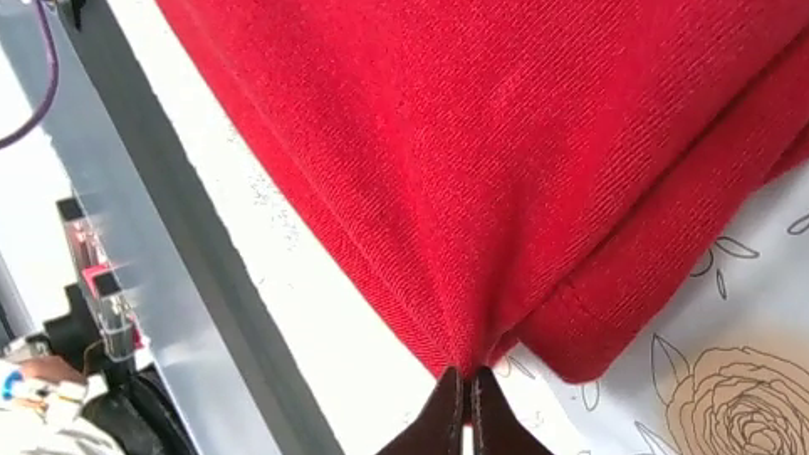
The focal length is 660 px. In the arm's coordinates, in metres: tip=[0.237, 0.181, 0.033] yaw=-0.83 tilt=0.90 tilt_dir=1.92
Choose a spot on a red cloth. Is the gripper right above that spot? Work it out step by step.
Red cloth: at (514, 94)
Where the gripper would land: (543, 340)
Gap right in the picture ≈ 0.004 m
Gap up in the picture ≈ 0.063 m
Picture right, in the arm's axes = (cos(yaw), sin(yaw)) = (cos(-0.83), sin(-0.83)) = (0.675, -0.738)
Picture up, in the arm's axes = (-sin(yaw), cos(yaw)) = (0.738, 0.675)
Move = gap right · picture right + gap up · picture up = 0.004 · (0.675, -0.738) + 0.063 · (0.738, 0.675) = (0.049, 0.040) m
Target = tip + move = (0.237, 0.181) + (0.049, 0.040) = (0.286, 0.221) m
Distance to move = √(0.049² + 0.040²) = 0.063 m
Lined up (within 0.02 m)? 0.063 ≥ 0.02, so no
